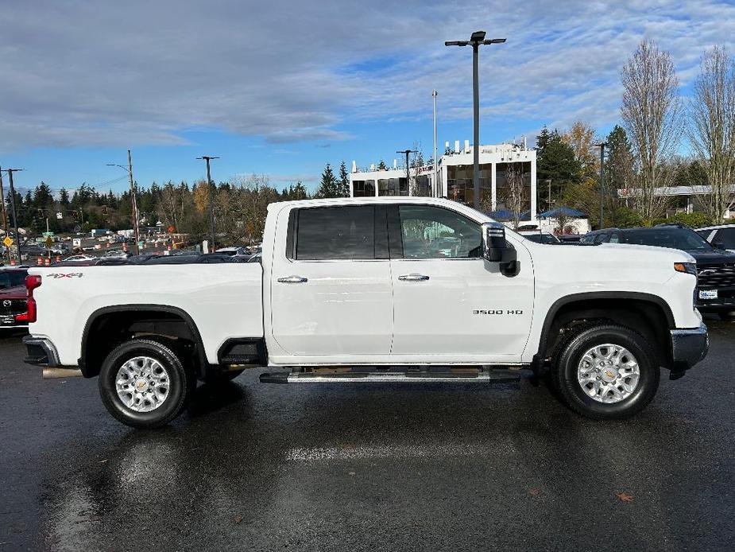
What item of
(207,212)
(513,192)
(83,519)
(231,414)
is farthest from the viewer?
(207,212)

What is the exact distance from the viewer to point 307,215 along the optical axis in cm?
543

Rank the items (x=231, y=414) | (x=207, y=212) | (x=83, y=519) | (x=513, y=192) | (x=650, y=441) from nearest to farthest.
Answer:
1. (x=83, y=519)
2. (x=650, y=441)
3. (x=231, y=414)
4. (x=513, y=192)
5. (x=207, y=212)

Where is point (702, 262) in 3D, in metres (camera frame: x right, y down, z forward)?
(5.50, -0.22, 9.63)

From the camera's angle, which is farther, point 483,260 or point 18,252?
point 18,252

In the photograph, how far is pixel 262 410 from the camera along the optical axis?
237 inches

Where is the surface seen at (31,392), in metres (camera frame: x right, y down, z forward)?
(-4.13, 1.43, 7.21)

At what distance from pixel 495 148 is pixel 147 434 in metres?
56.3

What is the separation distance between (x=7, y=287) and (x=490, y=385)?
10.3 metres

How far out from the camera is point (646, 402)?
518 cm

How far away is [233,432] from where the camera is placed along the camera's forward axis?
536cm

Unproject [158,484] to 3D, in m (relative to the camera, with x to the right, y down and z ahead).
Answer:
(-1.52, 1.52, 4.28)

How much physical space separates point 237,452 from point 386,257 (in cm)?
208

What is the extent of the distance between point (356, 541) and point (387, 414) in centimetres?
233

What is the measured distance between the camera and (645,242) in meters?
11.2

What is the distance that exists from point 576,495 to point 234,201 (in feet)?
233

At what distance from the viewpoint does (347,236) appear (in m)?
5.34

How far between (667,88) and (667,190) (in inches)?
241

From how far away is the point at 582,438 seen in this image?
4.86m

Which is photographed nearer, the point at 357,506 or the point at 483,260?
the point at 357,506

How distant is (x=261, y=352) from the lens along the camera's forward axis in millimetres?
5316

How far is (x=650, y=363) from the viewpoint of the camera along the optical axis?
5133 mm

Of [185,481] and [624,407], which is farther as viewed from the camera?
[624,407]
